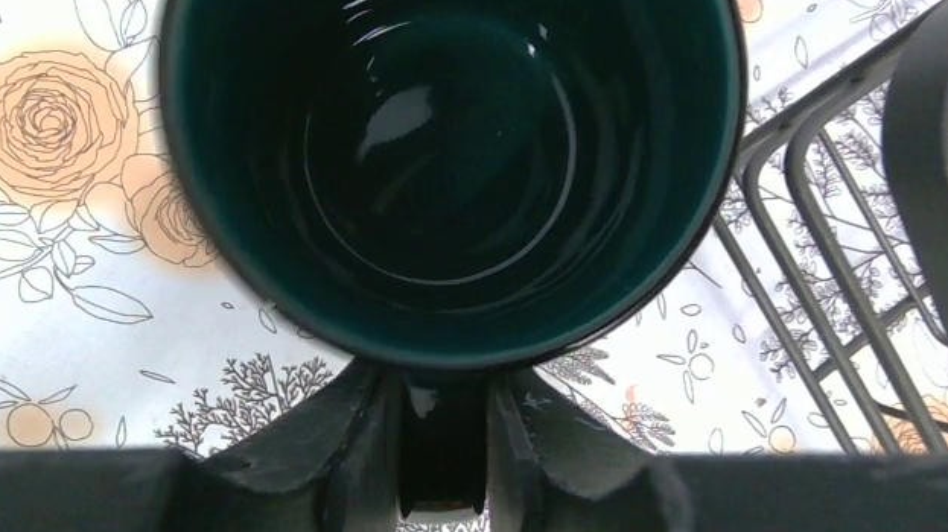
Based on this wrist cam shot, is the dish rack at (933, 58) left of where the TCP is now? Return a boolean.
false
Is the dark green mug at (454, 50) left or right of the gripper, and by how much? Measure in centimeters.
For the dark green mug: 0.3 cm to the right.
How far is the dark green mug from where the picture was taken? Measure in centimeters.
It's roughly 13.5 cm from the lens.
